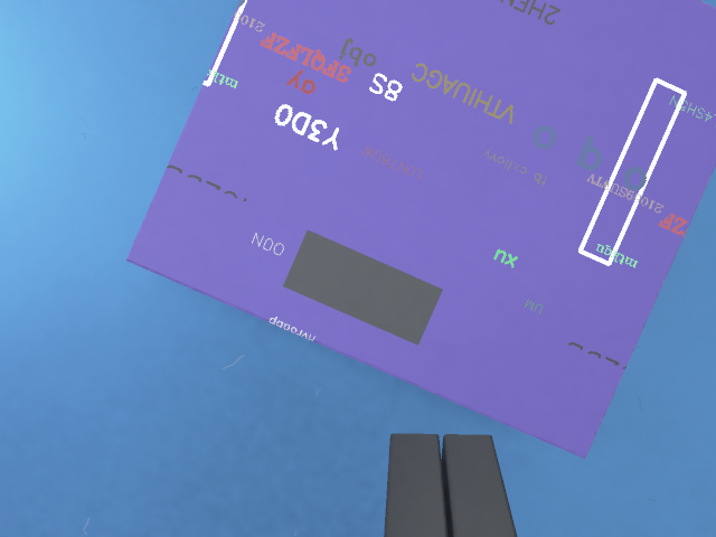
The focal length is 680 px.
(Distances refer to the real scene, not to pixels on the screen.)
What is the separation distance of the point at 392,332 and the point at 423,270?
2.0 centimetres

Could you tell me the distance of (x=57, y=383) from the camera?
0.751ft

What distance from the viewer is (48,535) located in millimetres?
230

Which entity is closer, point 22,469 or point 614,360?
point 614,360

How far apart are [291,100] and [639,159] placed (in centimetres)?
10.3

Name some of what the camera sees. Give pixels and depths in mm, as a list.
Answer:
- box [455, 186]: 195 mm

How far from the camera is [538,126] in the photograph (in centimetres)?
19.6

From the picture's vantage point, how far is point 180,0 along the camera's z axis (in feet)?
0.743

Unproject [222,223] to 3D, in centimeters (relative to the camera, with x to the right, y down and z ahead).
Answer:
(-3.9, -1.3, 19.4)

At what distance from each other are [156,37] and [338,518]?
0.174 m

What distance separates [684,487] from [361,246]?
146mm

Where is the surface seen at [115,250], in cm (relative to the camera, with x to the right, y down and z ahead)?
(-8.1, -0.6, 22.8)

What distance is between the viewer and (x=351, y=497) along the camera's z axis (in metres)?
0.233

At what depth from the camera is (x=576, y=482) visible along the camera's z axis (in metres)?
0.235

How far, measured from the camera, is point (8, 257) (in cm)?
22.7

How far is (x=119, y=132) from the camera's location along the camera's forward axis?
0.227 m
